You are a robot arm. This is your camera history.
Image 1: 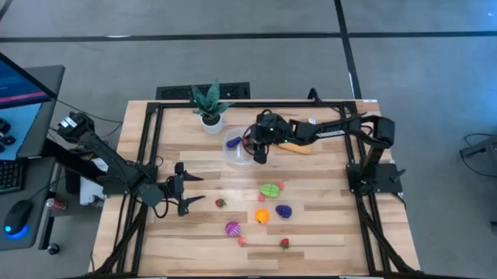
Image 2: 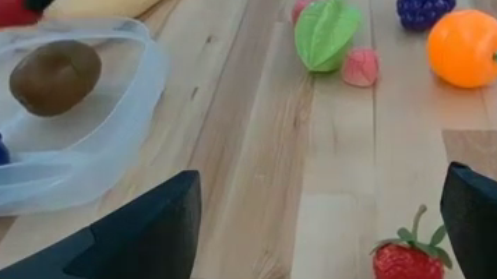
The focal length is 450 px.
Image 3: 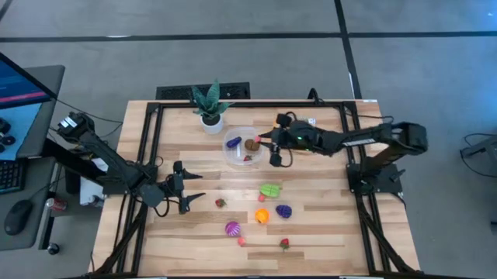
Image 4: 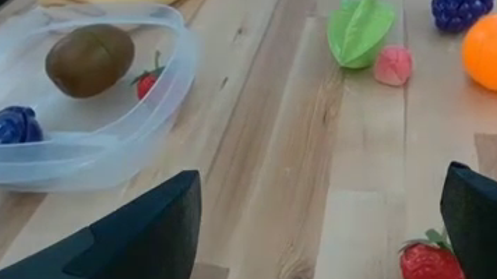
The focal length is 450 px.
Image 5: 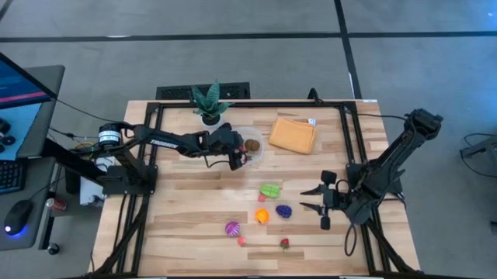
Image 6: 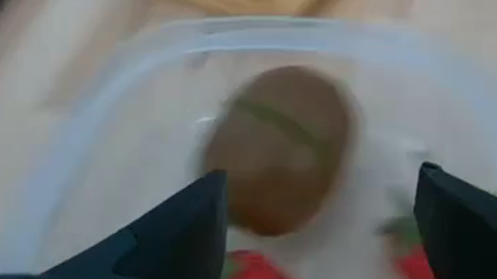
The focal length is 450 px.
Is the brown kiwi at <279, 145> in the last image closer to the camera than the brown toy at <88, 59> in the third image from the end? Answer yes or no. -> Yes
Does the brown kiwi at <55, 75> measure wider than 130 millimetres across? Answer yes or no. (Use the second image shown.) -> No
